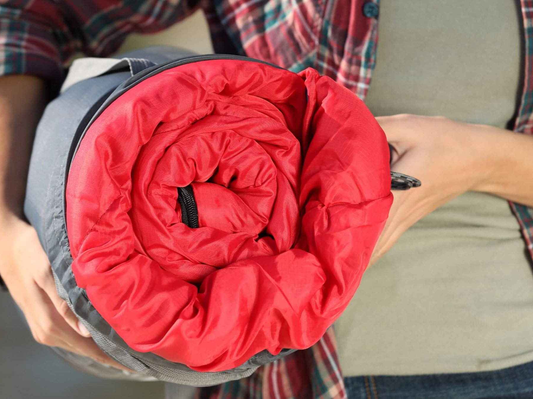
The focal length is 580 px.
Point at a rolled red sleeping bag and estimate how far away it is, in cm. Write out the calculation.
Pixel: (245, 201)
Endpoints: (80, 286), (378, 127)
Size in pixels = sqrt((378 - 80)^2 + (286 - 127)^2) = 338 px
Actual size: about 21.7 cm
Depth = focal length * actual size / size in pixels = 580 * 21.7 / 338 = 37.2 cm
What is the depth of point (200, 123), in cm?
39.0
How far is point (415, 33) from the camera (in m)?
0.56
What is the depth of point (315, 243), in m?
0.38
